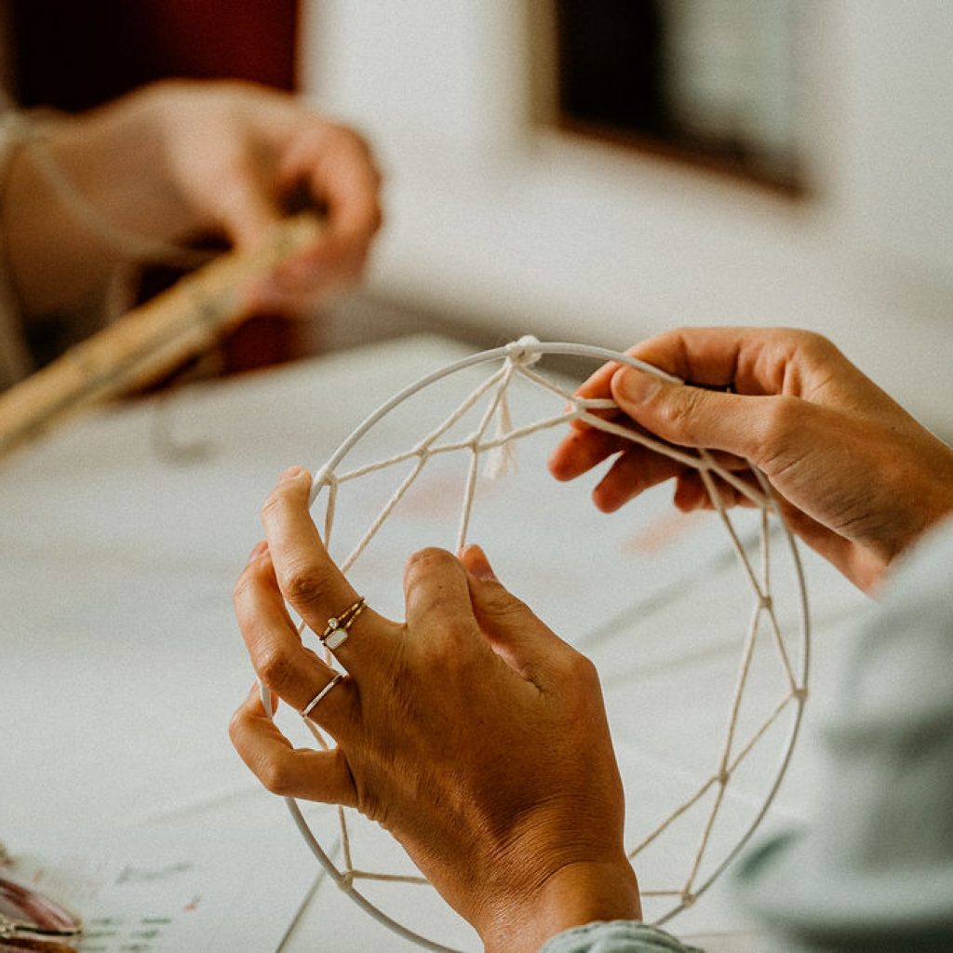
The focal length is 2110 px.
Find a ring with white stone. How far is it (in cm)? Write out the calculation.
Position in the image: (342, 625)
Opposite edges: (325, 646), (363, 597)
Apparent span = sqrt((363 - 325)^2 + (646 - 597)^2) = 62 px
Real span: about 1.7 cm
Distance = focal length * real span / apparent span = 2110 * 1.7 / 62 = 57.9 cm
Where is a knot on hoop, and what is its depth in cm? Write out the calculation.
Position in the image: (503, 417)
Opposite edges: (493, 477), (524, 334)
Apparent span = sqrt((524 - 493)^2 + (477 - 334)^2) = 146 px
Real span: about 4.5 cm
Distance = focal length * real span / apparent span = 2110 * 4.5 / 146 = 65.0 cm
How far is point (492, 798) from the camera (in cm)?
57.7
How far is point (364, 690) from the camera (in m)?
0.578
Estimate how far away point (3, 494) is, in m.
0.979
